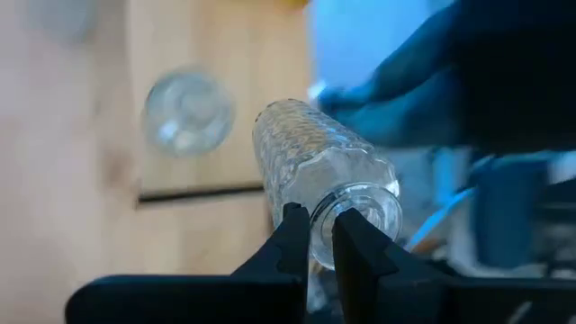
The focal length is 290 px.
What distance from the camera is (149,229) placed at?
1.318ft

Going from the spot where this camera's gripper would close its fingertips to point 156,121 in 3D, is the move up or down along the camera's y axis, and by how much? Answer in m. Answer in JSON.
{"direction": "up", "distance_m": 0.060}

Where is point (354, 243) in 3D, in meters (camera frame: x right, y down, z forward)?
(0.016, 0.020, 0.073)

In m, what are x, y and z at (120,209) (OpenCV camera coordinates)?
(-0.226, 0.059, 0.384)

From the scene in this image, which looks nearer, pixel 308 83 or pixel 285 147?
pixel 285 147

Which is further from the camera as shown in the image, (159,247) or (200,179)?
(159,247)

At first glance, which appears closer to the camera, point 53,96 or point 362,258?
point 362,258

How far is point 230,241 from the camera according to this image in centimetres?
45.9

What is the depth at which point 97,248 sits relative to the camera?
1.216 ft

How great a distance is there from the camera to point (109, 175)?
1.243 ft

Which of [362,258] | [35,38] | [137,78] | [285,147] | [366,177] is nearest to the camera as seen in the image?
[362,258]

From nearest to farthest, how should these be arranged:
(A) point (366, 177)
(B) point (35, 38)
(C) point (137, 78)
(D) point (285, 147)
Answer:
(A) point (366, 177), (D) point (285, 147), (C) point (137, 78), (B) point (35, 38)

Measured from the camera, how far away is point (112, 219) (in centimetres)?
37.9

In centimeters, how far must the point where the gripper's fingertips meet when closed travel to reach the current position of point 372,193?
2.3

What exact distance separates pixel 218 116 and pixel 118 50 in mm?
203

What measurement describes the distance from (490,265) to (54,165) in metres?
1.70

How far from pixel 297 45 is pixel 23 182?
1.183ft

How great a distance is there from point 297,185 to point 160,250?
0.36 meters

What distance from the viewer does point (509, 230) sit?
1401 millimetres

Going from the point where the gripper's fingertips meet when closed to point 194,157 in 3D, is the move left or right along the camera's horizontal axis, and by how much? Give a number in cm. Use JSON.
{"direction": "left", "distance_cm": 10.6}

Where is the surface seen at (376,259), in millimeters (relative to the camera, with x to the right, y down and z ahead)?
(19, 21, 65)

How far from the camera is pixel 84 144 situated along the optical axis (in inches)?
14.39

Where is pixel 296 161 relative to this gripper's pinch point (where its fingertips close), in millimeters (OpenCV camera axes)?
(-8, -21, 13)

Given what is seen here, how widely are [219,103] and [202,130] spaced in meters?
0.04

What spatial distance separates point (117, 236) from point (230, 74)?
0.861 feet

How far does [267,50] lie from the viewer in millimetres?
336

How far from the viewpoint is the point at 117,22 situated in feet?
1.27
